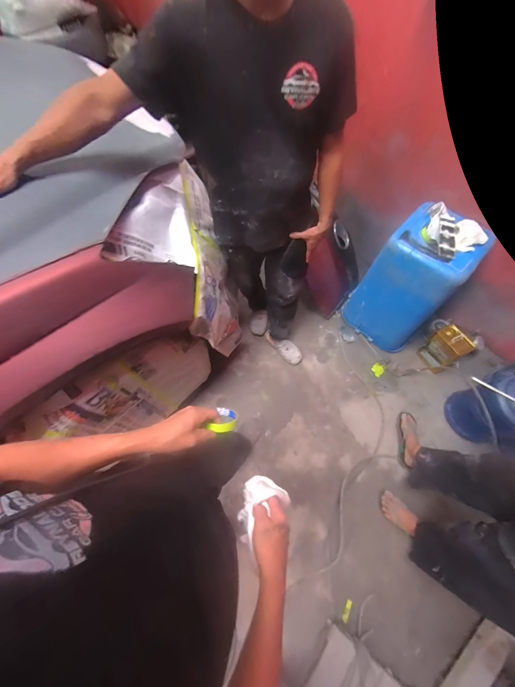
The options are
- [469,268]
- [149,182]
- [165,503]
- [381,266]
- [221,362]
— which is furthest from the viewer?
[221,362]

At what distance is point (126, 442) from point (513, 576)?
2.764 ft

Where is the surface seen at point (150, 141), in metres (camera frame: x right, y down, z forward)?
(-0.318, -0.599, 0.757)

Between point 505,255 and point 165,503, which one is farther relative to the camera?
point 505,255

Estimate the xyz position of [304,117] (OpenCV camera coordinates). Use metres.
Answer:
(0.121, -0.584, 0.660)

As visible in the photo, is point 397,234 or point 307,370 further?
point 307,370

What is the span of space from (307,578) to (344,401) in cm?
77.9

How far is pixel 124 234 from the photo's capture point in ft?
2.199

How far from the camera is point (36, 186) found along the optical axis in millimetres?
567

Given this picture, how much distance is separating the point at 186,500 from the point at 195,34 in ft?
3.248

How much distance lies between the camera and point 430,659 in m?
0.942

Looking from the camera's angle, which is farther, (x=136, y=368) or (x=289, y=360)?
(x=289, y=360)

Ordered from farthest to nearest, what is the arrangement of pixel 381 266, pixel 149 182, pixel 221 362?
pixel 221 362, pixel 381 266, pixel 149 182

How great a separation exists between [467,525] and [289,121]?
1.227 m

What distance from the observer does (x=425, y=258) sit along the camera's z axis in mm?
1071

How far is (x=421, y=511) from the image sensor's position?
1.069m

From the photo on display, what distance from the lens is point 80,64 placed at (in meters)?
0.962

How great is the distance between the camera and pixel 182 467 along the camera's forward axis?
0.601 metres

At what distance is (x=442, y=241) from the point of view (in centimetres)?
106.4

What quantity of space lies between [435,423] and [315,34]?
61.58 inches

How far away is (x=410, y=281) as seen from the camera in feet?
3.896

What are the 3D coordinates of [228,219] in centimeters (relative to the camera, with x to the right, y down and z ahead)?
(-9.8, -41.5, 85.8)

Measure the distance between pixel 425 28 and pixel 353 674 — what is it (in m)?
2.540
